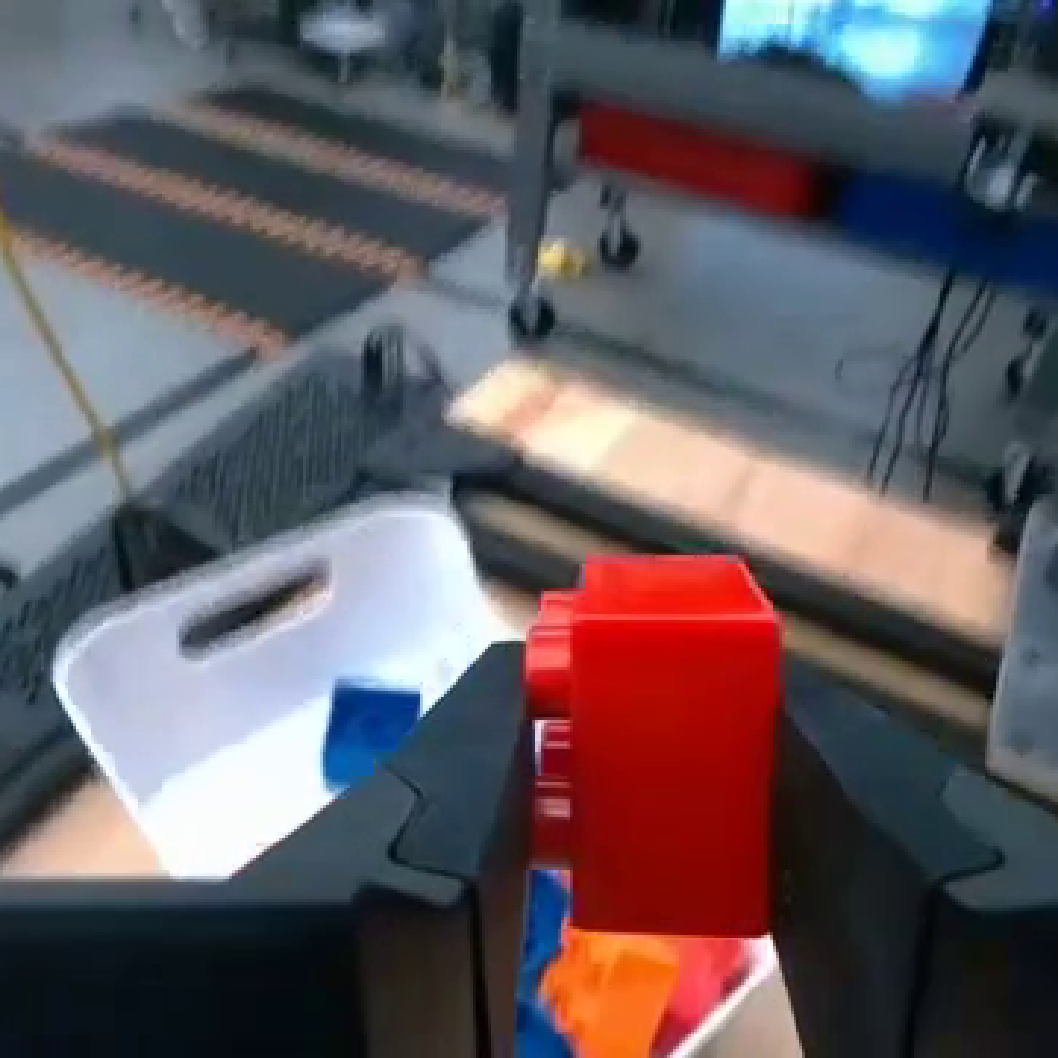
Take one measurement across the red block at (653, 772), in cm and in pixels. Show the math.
Real span ≈ 3.8 cm
Endpoints: (653, 559), (653, 930)
Span in pixels = 930 - 559 = 371 px
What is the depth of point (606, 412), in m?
0.550
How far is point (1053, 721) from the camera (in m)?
0.372
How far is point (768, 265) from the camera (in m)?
2.616
